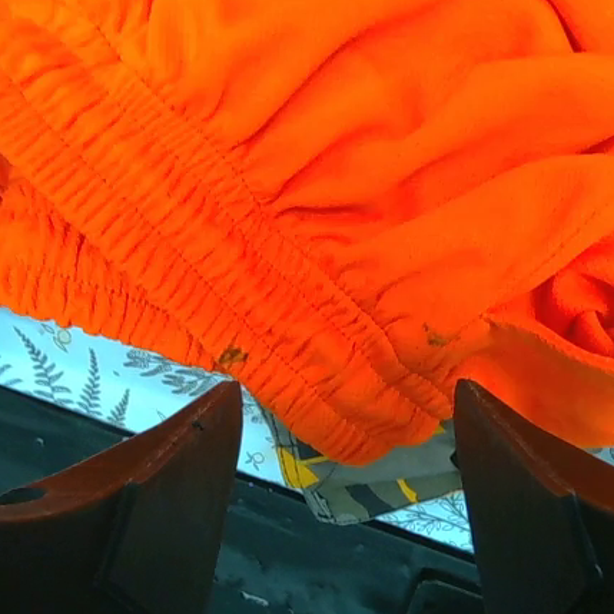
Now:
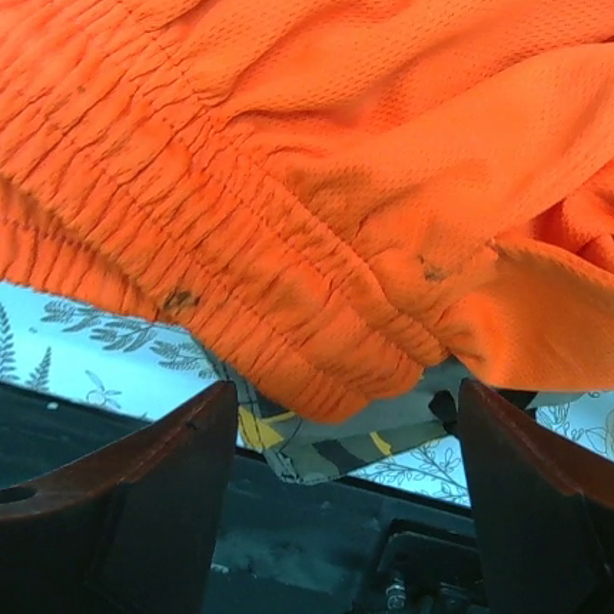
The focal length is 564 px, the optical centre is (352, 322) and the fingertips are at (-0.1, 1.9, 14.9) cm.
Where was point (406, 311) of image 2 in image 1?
[415, 370]
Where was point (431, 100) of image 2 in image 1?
[439, 199]
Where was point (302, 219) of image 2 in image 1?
[331, 293]
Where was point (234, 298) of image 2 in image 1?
[275, 355]
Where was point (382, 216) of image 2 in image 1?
[395, 292]
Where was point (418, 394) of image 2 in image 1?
[439, 446]
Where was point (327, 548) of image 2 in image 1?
[359, 591]
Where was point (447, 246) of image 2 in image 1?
[447, 318]
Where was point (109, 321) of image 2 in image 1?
[178, 369]
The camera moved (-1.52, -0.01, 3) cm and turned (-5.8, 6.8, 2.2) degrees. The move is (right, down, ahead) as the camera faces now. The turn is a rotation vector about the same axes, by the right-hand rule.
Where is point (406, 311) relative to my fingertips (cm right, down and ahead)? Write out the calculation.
Match in image 1: (415, 370)
Lens distortion: small
Without the rotation = (415, 370) rotated by (5.8, -6.8, -2.2) degrees = (348, 311)
Disparity in x = 348 − 406 = -58 px
Pixels from centre = 348 − 352 = -4 px
Depth = (focal length × move right − pixels from centre × move ahead) / disparity = (564 × (-1.52) − (-4) × 3) / (-58) = (-857.28 − (-12)) / (-58) = -845.28 / (-58) = 14.6 cm
Right of the camera = (x − centre x) × depth / focal length = (406 − 352) × 14.6 / 564 = 1.4 cm
Down from the camera = (y − centre y) × depth / focal length = (311 − 322) × 14.6 / 564 = -0.3 cm
Offset = (right, down, depth) − fingertips = (1.4, -0.3, 14.6) − (-0.1, 1.9, 14.9) = (1.5, -2.2, -0.3) cm
Would the fingertips close on that exact spot? maybe
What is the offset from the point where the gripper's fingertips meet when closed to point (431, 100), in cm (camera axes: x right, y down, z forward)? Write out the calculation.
Match in image 1: (439, 199)
Lens distortion: small
Without the rotation = (439, 199) rotated by (5.8, -6.8, -2.2) degrees = (367, 137)
Disparity in x = 367 − 431 = -64 px
Pixels from centre = 367 − 352 = 15 px
Depth = (focal length × move right − pixels from centre × move ahead) / disparity = (564 × (-1.52) − 15 × 3) / (-64) = (-857.28 − 45) / (-64) = -902.28 / (-64) = 14.1 cm
Right of the camera = (x − centre x) × depth / focal length = (431 − 352) × 14.1 / 564 = 2.0 cm
Down from the camera = (y − centre y) × depth / focal length = (100 − 322) × 14.1 / 564 = -5.5 cm
Offset = (right, down, depth) − fingertips = (2.0, -5.5, 14.1) − (-0.1, 1.9, 14.9) = (2.1, -7.4, -0.8) cm
Would the fingertips close on that exact spot? no
